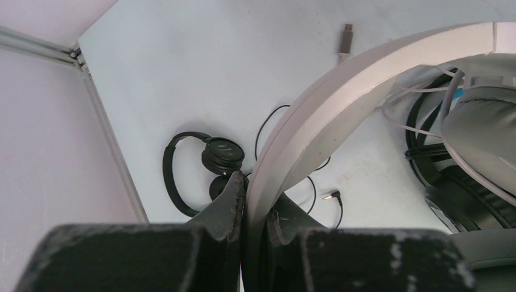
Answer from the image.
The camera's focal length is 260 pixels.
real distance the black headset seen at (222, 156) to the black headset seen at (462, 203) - 314 millimetres
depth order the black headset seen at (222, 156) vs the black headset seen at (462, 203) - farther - the black headset seen at (222, 156)
